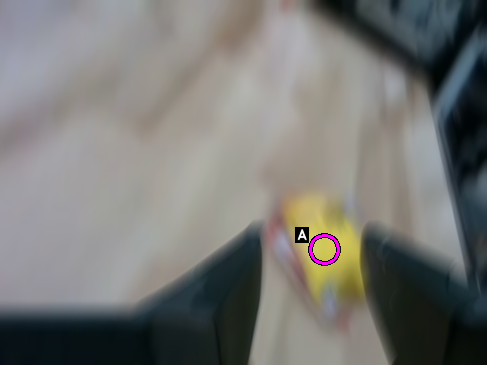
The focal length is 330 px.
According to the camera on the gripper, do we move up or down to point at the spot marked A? down
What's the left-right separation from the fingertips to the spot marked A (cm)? right by 1.8 centimetres
